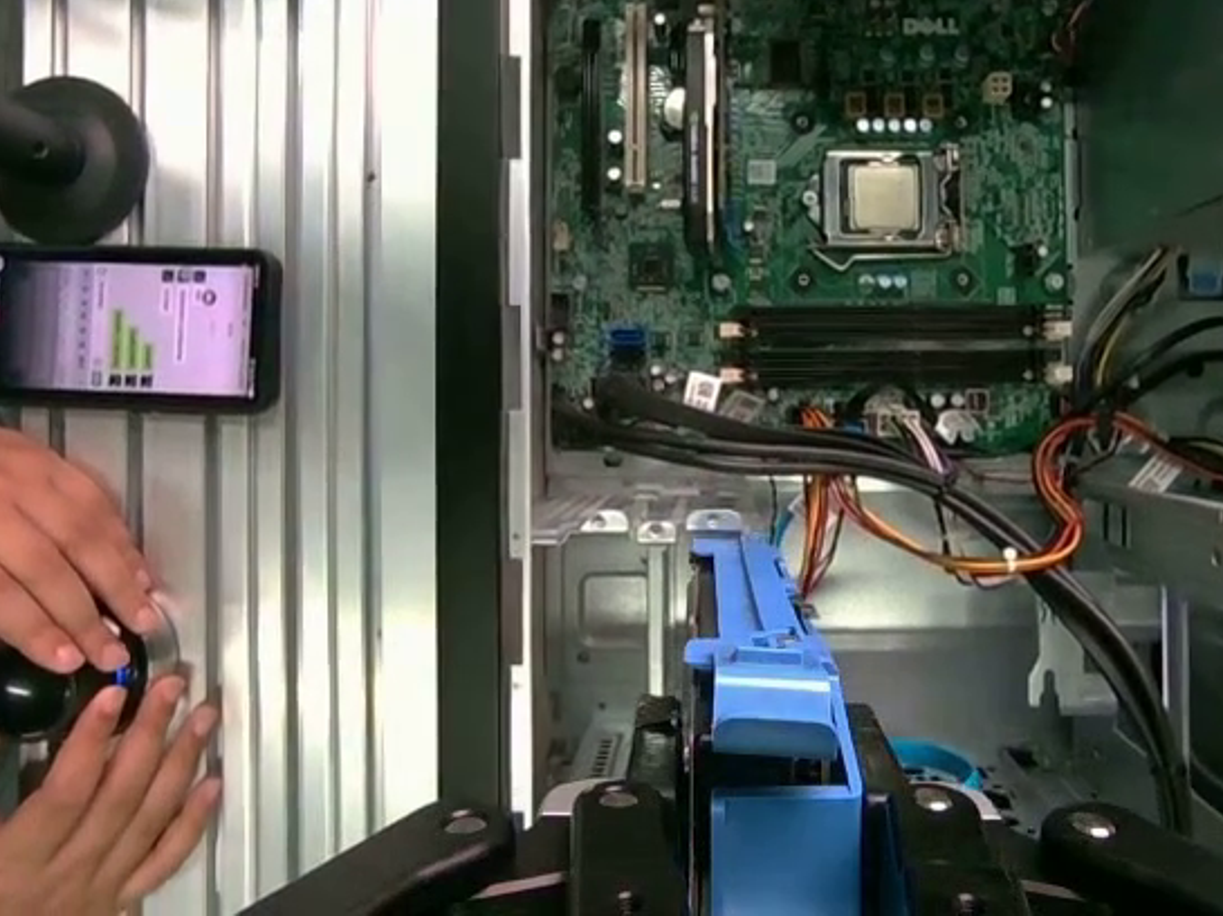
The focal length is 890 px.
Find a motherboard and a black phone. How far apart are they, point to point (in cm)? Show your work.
Motherboard: pixel (867, 252), depth ≈ 41.3 cm
Black phone: pixel (93, 326), depth ≈ 42.3 cm
Offset in the image plane ≈ 37.2 cm
Depth offset = 42.3 - 41.3 = 1.0 cm
Straight-line distance = √(offset in the image plane² + depth offset²) = √(37.2² + 1.0²) = 37.2 cm
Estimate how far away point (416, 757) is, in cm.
43.0
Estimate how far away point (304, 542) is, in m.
0.432
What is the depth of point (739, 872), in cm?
11.5
